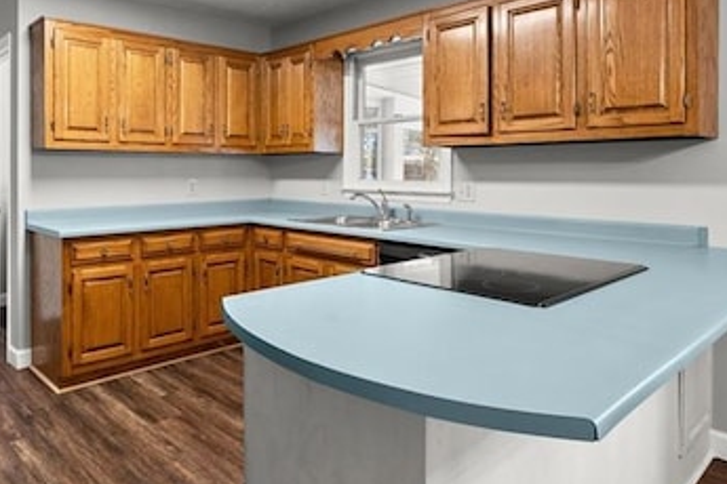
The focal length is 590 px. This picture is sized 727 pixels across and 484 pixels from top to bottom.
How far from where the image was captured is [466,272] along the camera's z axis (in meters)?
1.90

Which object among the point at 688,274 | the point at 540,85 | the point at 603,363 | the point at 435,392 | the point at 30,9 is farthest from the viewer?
the point at 30,9

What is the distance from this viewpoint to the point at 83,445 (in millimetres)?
2675

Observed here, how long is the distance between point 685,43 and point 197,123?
2.98 meters

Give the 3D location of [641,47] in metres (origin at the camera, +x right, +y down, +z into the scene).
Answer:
(1.16, -0.83, 2.44)

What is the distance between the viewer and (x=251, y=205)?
4775 mm

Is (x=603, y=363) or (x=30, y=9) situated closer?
(x=603, y=363)

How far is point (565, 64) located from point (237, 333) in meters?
2.11

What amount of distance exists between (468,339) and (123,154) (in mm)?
3470

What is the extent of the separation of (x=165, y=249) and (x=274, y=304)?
2356 millimetres

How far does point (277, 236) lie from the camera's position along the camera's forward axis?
3804 mm

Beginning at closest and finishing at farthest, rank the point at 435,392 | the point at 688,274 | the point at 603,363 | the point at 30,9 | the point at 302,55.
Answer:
the point at 435,392, the point at 603,363, the point at 688,274, the point at 30,9, the point at 302,55

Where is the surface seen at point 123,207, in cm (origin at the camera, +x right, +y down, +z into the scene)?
(-167, -25, 398)

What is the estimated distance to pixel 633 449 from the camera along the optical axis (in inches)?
74.7

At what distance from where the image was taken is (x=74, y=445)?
2.67 meters

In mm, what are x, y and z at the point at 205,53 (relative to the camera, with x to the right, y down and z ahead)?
(-1131, -1349, 3981)

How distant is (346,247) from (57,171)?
1.97 m

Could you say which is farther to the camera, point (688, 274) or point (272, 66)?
point (272, 66)

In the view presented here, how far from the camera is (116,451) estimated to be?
8.63 ft

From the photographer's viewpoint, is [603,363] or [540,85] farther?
[540,85]

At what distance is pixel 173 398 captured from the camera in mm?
3179

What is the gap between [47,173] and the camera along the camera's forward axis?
3.61 m

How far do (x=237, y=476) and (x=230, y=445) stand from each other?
27cm
